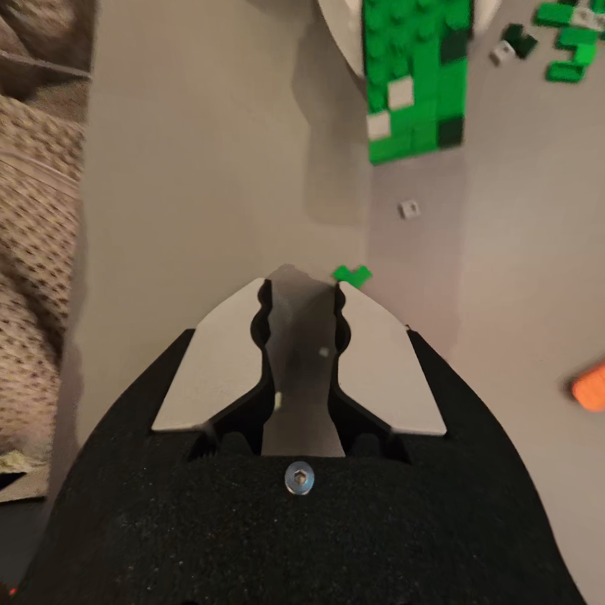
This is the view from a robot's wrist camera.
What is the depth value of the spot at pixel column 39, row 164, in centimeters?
16.3 cm
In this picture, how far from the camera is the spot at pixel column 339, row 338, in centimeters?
10.6 cm
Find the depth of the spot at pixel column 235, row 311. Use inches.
4.0 in
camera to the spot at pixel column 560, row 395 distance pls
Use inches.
5.3 in
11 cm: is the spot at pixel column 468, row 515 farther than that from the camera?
nope
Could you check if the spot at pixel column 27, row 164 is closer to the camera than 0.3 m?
yep
